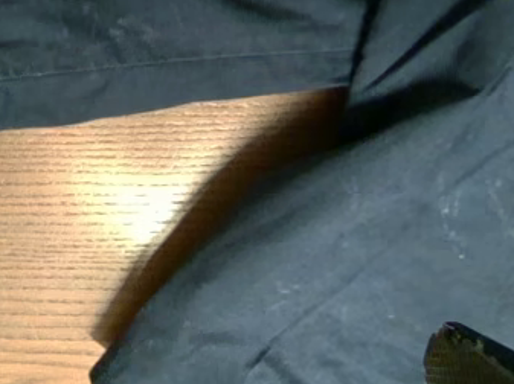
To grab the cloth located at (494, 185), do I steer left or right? right
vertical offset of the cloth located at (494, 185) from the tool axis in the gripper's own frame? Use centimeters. down 2.7
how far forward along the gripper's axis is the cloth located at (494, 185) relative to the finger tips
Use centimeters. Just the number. 12.3
